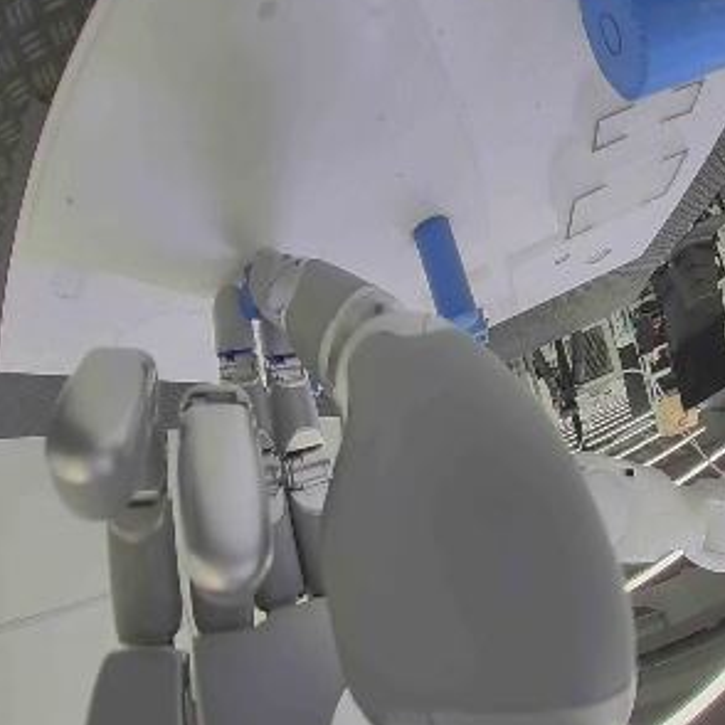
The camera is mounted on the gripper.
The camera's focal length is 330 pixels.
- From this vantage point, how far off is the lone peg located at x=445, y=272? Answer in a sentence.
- The lone peg located at x=445, y=272 is at a depth of 0.127 m.
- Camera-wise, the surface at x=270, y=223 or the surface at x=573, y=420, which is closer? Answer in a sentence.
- Of the surface at x=270, y=223 and the surface at x=573, y=420, the one in front from the camera's view is the surface at x=270, y=223.
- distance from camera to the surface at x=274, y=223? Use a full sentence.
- The camera's distance to the surface at x=274, y=223 comes out to 0.119 m.
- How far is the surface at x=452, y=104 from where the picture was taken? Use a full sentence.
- The camera's distance to the surface at x=452, y=104 comes out to 0.093 m.
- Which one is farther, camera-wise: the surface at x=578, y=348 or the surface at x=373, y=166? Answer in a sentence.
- Comparing the surface at x=373, y=166 and the surface at x=578, y=348, the more distant object is the surface at x=578, y=348.
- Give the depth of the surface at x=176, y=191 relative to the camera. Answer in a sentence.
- The camera is separated from the surface at x=176, y=191 by 0.089 m.
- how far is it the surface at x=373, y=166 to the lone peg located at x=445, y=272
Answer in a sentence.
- A string stretched from the surface at x=373, y=166 to the lone peg located at x=445, y=272 would measure 0.043 m.
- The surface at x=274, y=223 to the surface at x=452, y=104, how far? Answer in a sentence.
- The direct distance between the surface at x=274, y=223 and the surface at x=452, y=104 works out to 0.070 m.
